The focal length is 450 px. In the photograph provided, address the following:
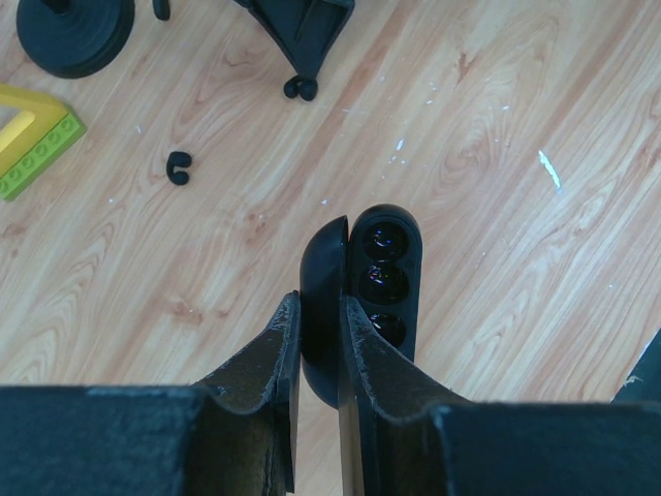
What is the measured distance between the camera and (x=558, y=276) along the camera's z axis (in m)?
0.30

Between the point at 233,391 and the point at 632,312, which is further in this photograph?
the point at 632,312

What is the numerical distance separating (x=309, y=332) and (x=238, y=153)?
252 mm

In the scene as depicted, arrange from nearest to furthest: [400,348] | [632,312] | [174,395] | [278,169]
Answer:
[174,395]
[400,348]
[632,312]
[278,169]

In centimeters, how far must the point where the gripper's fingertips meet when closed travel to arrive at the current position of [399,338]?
2.8

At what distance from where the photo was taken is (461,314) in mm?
312

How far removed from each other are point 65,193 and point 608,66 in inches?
17.21

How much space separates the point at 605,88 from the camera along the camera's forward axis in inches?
12.22

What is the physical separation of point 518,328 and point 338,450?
153mm

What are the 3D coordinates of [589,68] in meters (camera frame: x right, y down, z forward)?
(0.182, -0.126, 0.314)

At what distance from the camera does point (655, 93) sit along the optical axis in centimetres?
30.4

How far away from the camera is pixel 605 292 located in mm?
297

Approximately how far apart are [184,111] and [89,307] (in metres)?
0.18

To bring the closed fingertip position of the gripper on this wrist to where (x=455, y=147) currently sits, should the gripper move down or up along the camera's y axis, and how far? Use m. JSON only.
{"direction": "up", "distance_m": 0.092}

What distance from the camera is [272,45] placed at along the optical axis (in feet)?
1.19

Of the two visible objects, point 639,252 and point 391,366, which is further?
point 639,252

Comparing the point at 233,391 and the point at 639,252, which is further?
the point at 639,252

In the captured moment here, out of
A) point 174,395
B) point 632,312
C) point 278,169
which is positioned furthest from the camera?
point 278,169

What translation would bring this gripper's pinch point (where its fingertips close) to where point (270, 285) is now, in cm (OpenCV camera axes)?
(-4.3, 1.0, 19.1)

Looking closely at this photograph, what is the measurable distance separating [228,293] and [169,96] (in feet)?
0.57

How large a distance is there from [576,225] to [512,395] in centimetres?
12.3

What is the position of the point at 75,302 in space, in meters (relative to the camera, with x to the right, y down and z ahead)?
(-0.214, 0.046, 0.370)

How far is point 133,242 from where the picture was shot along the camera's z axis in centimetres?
36.6

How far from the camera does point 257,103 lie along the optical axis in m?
0.36

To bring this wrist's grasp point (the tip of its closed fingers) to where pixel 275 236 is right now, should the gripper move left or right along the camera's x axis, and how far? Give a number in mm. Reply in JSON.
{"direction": "left", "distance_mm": 40}

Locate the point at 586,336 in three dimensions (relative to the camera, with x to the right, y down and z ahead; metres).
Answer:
(0.170, 0.059, 0.296)

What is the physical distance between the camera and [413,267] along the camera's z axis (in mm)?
144
